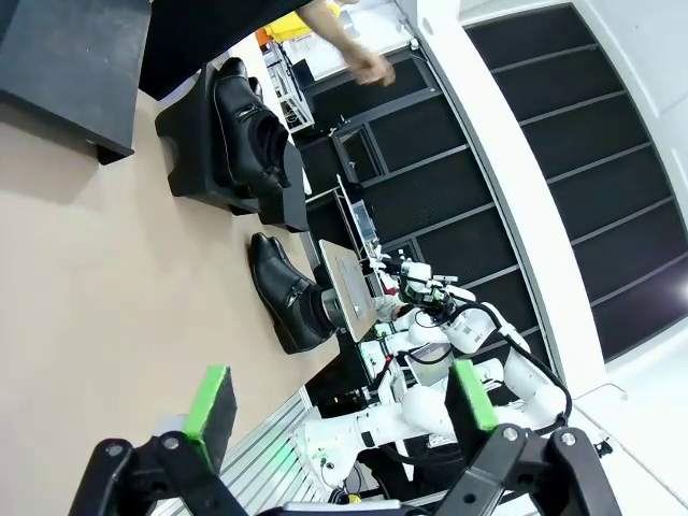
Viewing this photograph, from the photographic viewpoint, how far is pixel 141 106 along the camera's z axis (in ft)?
1.839

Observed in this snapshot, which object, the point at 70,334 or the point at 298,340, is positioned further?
the point at 298,340

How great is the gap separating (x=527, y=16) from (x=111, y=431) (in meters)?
6.258

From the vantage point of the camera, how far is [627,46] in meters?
3.543

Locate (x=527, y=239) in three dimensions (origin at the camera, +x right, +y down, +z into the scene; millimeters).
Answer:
(2163, -291, 4236)

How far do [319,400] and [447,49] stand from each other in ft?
15.513

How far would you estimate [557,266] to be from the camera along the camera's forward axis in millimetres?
4125

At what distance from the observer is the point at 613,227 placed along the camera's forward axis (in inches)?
157.71

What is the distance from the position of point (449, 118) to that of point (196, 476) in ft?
17.754

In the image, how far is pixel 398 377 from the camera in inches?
107.04

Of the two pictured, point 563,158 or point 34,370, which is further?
point 563,158

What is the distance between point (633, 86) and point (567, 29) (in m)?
1.292

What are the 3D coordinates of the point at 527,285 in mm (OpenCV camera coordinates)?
(2264, 264, 4435)

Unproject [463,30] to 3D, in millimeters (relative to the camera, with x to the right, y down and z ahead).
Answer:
(1689, -3269, 4608)

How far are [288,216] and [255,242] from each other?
0.189 metres

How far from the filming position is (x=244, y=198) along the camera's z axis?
715mm

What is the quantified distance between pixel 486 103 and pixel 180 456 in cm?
519.5

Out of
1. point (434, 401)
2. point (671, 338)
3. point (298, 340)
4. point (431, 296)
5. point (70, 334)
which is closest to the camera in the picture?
point (70, 334)

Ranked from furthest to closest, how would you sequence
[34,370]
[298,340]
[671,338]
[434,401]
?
[671,338] > [434,401] > [298,340] > [34,370]

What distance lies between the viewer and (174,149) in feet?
1.959

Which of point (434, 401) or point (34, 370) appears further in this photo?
point (434, 401)

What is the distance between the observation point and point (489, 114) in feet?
14.585

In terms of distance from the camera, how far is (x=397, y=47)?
5100 mm
